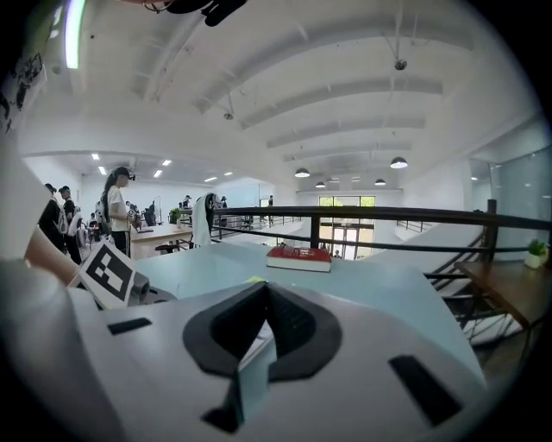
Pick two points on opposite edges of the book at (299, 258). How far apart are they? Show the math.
True span ≈ 27.0 cm
Opposite edges: (266, 256), (330, 261)
Span in pixels = √((330 - 266)² + (261 - 256)²) = 64 px
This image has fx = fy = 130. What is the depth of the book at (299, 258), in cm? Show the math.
Distance from the camera = focal length × true span / span in pixels = 130 × 27.0 / 64 = 54.8 cm
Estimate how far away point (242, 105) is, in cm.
280.3
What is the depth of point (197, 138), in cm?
290.0
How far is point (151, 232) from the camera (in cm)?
131.2
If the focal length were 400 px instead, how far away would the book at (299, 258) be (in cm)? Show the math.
Distance from the camera = focal length × true span / span in pixels = 400 × 27.0 / 64 = 168.8 cm
